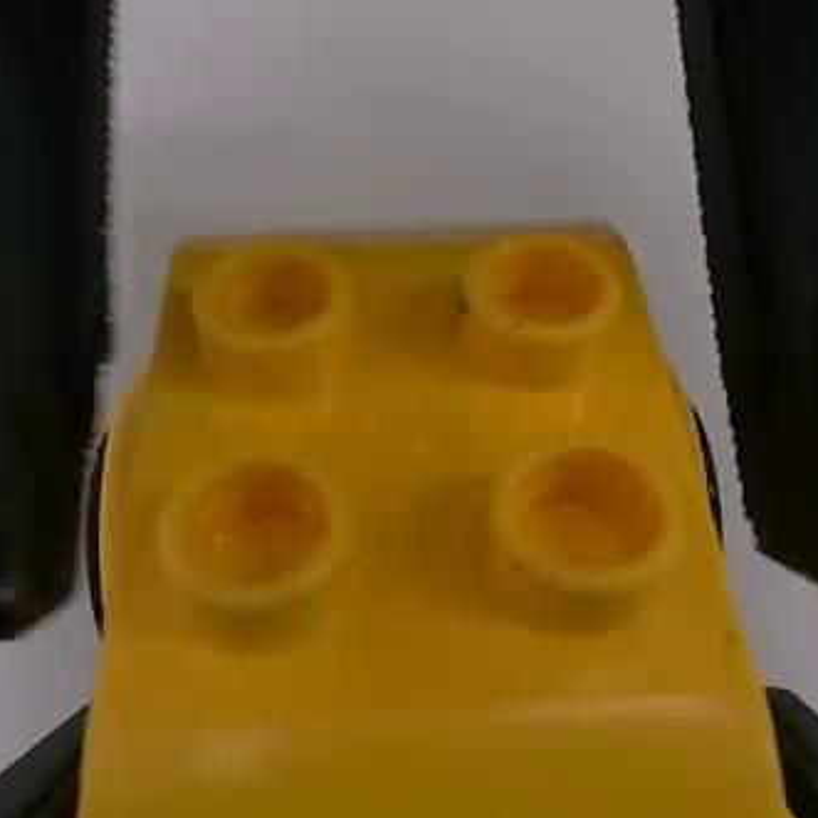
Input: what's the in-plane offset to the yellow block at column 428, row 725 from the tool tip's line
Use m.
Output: 0.00 m to the left and 0.04 m up
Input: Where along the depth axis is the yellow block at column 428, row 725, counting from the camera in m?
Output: roughly 0.05 m
